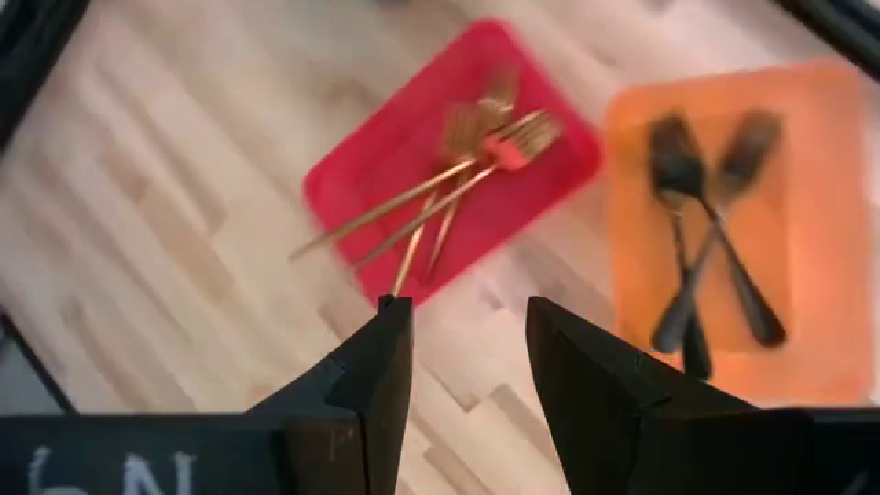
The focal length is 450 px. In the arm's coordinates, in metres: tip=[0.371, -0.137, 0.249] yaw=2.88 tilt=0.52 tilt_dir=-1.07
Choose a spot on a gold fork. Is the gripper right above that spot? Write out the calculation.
Gold fork: pixel (536, 131)
Going straight down, the gripper lands at: (571, 270)
Gap right in the picture ~ -0.023 m
Gap up in the picture ~ 0.104 m
Picture right, in the arm's axes = (cos(yaw), sin(yaw)) = (cos(2.88), sin(2.88)) = (-0.966, 0.259)
Picture up, in the arm's axes = (-sin(yaw), cos(yaw)) = (-0.259, -0.966)
Move = gap right * picture right + gap up * picture up = -0.023 * (-0.966, 0.259) + 0.104 * (-0.259, -0.966) = (-0.005, -0.106) m
New position = tip + move = (0.371, -0.137) + (-0.005, -0.106) = (0.366, -0.243) m
Distance to move = sqrt((-0.005)**2 + (-0.106)**2) = 0.106 m
Lined up (within 0.02 m)? 0.106 >= 0.02, so no
